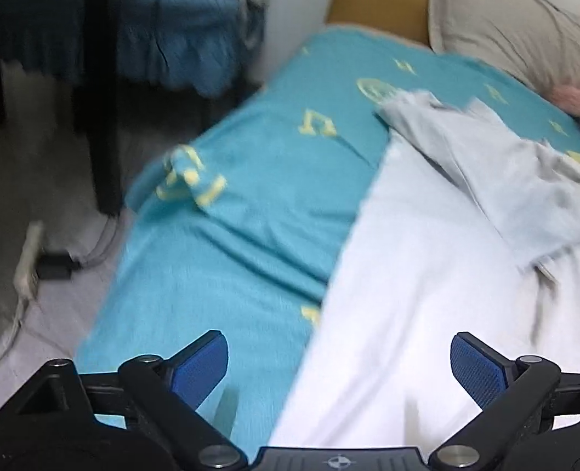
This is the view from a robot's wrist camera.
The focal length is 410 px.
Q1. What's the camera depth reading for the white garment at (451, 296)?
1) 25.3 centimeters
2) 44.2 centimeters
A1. 1

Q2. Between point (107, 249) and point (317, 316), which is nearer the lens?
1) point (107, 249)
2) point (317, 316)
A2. 2

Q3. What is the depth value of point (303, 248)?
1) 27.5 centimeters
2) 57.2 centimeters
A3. 1

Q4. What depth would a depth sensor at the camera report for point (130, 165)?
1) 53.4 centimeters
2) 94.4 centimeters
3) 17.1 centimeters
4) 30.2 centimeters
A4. 2

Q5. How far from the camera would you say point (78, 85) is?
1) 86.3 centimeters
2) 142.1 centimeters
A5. 1

